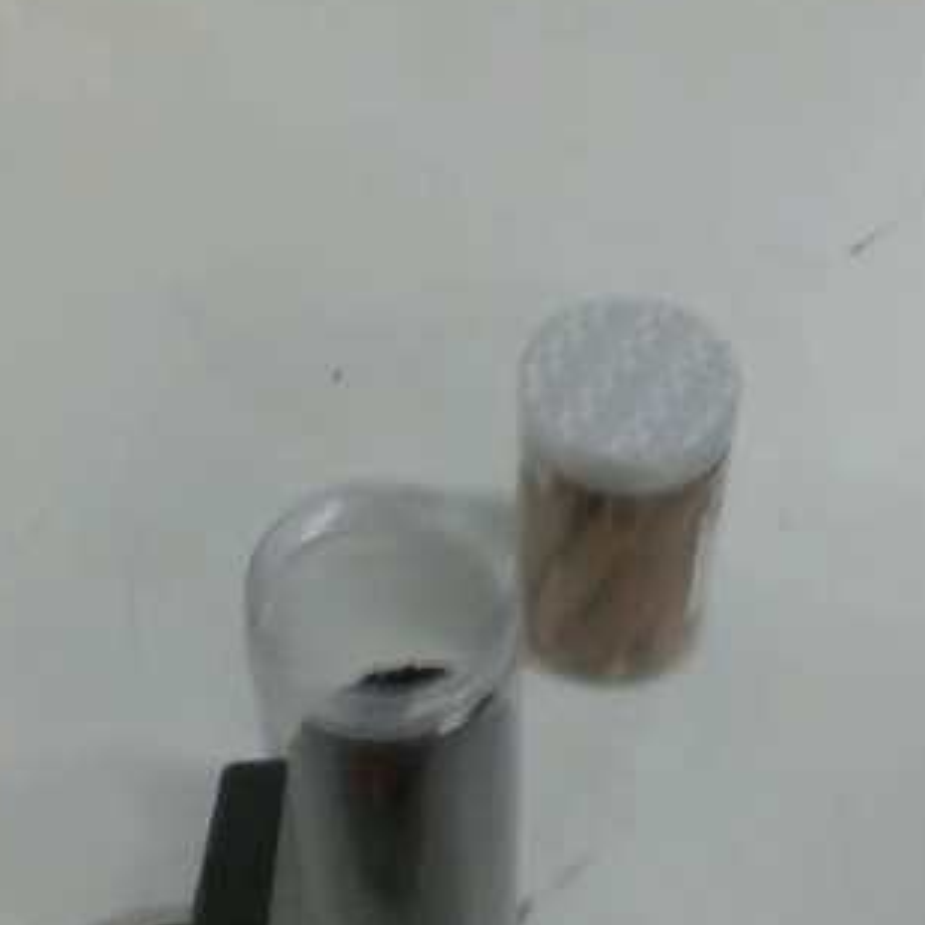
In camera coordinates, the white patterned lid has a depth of fifty-one centimetres.
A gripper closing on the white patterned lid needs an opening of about six centimetres.
